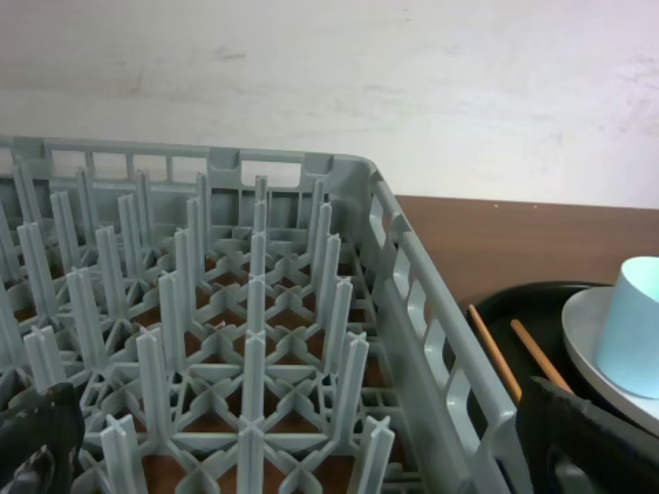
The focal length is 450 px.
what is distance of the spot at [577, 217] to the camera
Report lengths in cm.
65.2
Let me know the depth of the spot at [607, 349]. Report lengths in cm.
34.8
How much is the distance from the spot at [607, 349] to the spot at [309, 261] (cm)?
25.6
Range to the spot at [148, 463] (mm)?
248
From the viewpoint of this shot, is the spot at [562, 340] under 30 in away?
yes
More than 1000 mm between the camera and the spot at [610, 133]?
no
